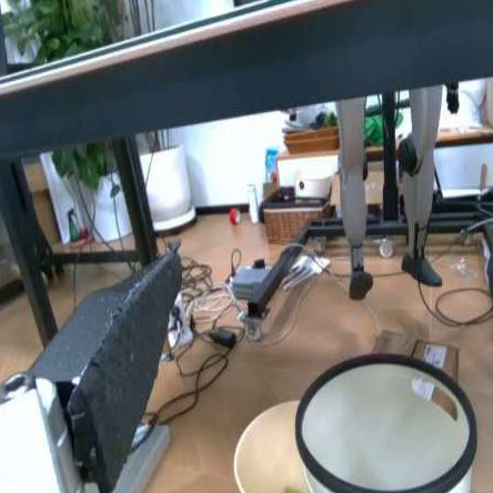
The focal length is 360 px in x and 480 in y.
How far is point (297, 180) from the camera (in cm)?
222.9
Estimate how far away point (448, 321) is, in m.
1.42
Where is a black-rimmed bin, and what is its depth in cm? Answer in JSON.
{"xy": [388, 428], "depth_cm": 58.5}
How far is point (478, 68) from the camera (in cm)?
19.5
